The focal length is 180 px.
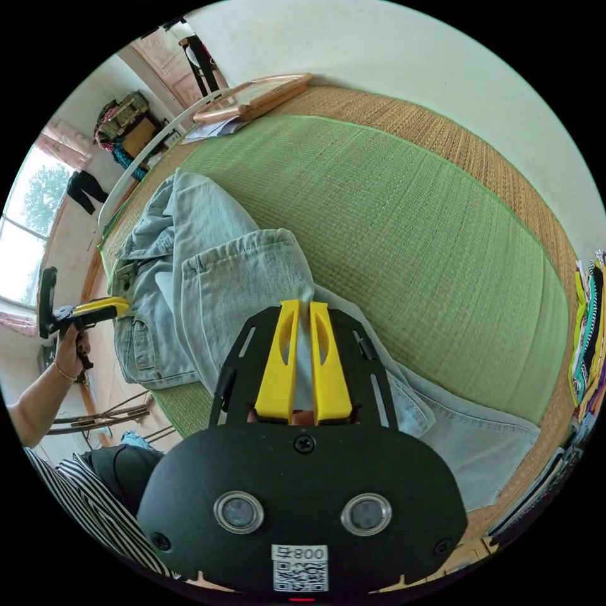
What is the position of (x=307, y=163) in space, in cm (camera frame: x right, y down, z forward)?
(0.5, -31.0, 30.8)

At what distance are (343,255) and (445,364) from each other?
235mm

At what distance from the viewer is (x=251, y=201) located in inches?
12.66

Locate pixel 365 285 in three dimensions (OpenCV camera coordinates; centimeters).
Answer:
(8.9, -3.4, 25.5)

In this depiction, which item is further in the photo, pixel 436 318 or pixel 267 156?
pixel 267 156

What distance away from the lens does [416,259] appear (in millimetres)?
244

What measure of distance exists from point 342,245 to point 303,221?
8.3cm

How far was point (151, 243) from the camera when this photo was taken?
1.060ft

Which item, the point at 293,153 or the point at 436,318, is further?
the point at 293,153

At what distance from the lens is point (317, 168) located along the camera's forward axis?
301 mm

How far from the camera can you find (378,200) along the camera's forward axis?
267mm

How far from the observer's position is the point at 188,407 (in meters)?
0.259

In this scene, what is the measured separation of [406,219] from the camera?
0.254 meters

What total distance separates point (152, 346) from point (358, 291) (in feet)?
1.427

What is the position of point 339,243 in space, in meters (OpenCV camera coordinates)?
(0.054, -0.105, 0.272)

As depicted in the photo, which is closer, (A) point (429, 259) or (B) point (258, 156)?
(A) point (429, 259)

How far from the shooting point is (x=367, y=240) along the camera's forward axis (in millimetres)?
263

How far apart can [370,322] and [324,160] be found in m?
0.344

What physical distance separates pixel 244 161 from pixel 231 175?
2.01 inches

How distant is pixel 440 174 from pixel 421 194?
99 millimetres

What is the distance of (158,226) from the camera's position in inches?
12.65
